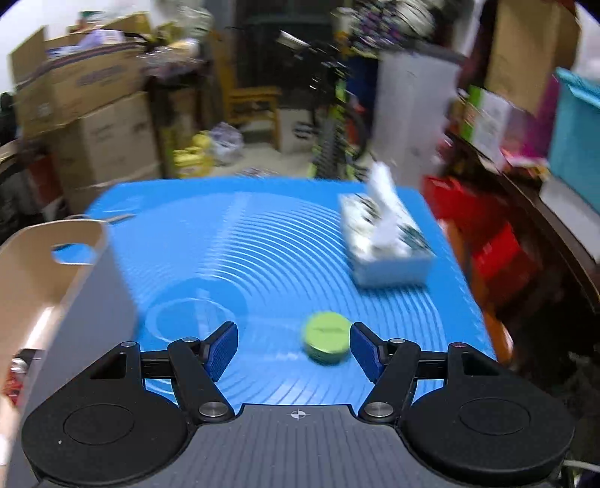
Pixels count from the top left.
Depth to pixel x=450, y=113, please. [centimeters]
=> I'd say 98.7cm.
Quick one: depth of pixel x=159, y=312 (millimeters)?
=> Roughly 293mm from the viewpoint.
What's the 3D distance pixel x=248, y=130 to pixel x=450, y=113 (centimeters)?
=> About 175.8cm apart.
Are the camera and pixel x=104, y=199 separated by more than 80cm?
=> no
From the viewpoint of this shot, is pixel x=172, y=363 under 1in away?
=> no
